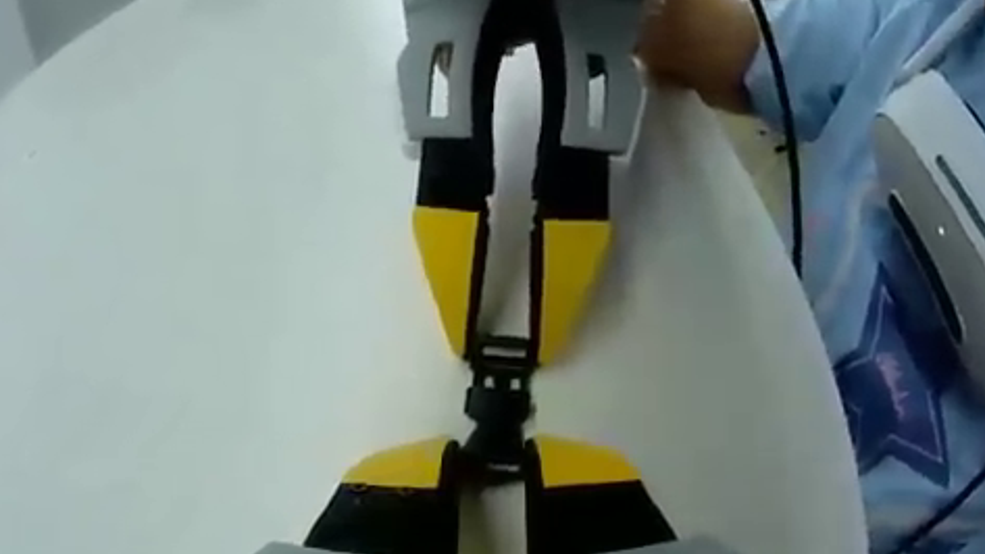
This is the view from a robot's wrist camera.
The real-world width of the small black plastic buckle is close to 0.8 inches.
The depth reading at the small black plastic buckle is 5.1 inches.
